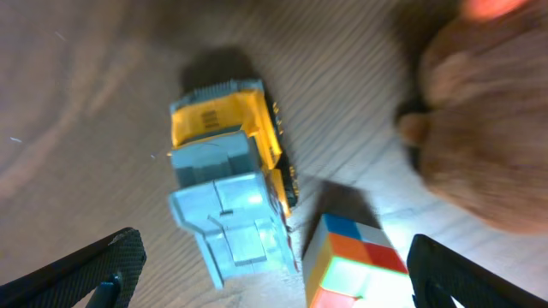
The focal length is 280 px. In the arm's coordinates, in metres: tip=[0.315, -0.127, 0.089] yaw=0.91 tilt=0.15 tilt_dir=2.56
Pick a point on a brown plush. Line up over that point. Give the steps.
Brown plush: pixel (480, 136)
Going straight down, the gripper lands at: (272, 207)
Offset right in the image ~ 0.095 m
Offset up in the image ~ 0.032 m
Image right, in the arm's axes = (cos(yaw), sin(yaw)) = (cos(0.91), sin(0.91)) = (0.614, 0.790)
Image up, in the arm's axes = (-sin(yaw), cos(yaw)) = (-0.790, 0.614)
Move = offset right * image right + offset up * image up = 0.095 * (0.614, 0.790) + 0.032 * (-0.790, 0.614) = (0.033, 0.095) m
Goal = tip + move = (0.315, -0.127) + (0.033, 0.095) = (0.348, -0.032) m
Distance to move = sqrt(0.033**2 + 0.095**2) = 0.101 m
Lined up before the move (within 0.02 m)? 0.101 >= 0.02, so no
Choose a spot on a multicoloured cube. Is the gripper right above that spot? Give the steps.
Multicoloured cube: pixel (354, 270)
Going straight down, the gripper lands at: (272, 207)
Offset right in the image ~ 0.048 m
Offset up in the image ~ -0.052 m
Image right, in the arm's axes = (cos(yaw), sin(yaw)) = (cos(0.91), sin(0.91)) = (0.614, 0.790)
Image up, in the arm's axes = (-sin(yaw), cos(yaw)) = (-0.790, 0.614)
Move = offset right * image right + offset up * image up = 0.048 * (0.614, 0.790) + (-0.052) * (-0.790, 0.614) = (0.071, 0.006) m
Goal = tip + move = (0.315, -0.127) + (0.071, 0.006) = (0.386, -0.121) m
Distance to move = sqrt(0.071**2 + 0.006**2) = 0.071 m
Lined up (within 0.02 m)? 0.071 >= 0.02, so no
